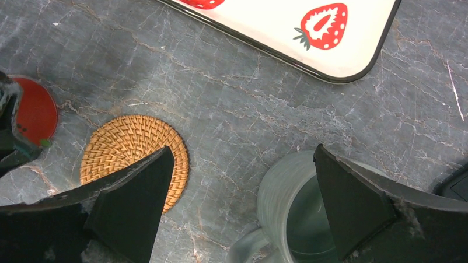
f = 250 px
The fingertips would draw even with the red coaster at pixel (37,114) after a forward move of 7.4 centimetres.
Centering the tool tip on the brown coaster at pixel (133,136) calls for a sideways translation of 10.4 centimetres left.
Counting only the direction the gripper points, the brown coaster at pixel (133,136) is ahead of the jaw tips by 5.9 centimetres.
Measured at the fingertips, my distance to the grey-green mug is 13.2 centimetres.
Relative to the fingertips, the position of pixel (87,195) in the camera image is lower.
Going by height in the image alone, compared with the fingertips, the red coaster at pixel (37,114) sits higher.
